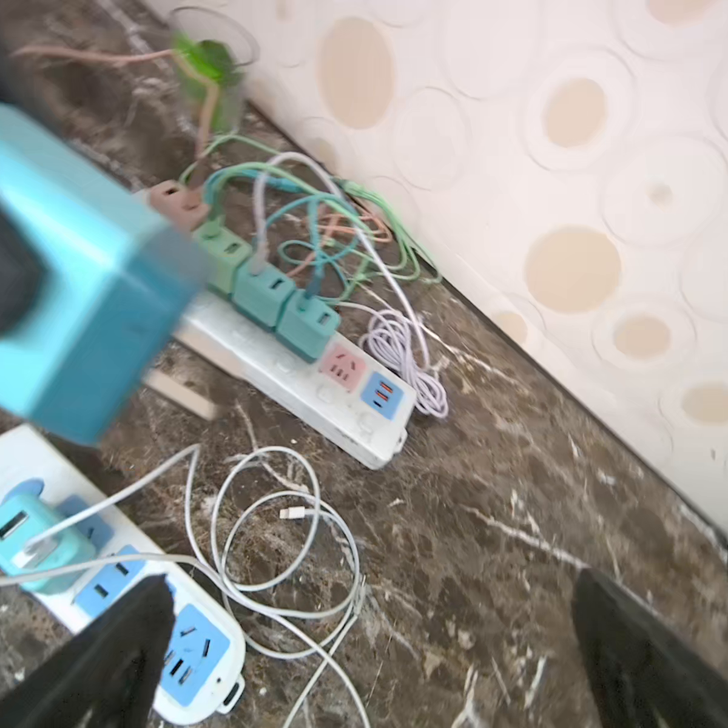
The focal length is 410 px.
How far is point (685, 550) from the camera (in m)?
0.484
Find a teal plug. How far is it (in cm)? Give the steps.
Pixel: (306, 327)
Endpoints: (292, 350), (320, 300)
Size in the image = sqrt((320 - 292)**2 + (350 - 300)**2) = 57 px
Physical size ~ 4.6 cm
Depth = focal length * physical size / size in the image = 410 * 4.6 / 57 = 33.1 cm
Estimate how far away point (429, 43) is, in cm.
42.8
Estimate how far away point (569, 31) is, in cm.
36.8
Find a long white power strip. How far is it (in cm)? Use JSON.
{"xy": [19, 463], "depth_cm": 23.1}
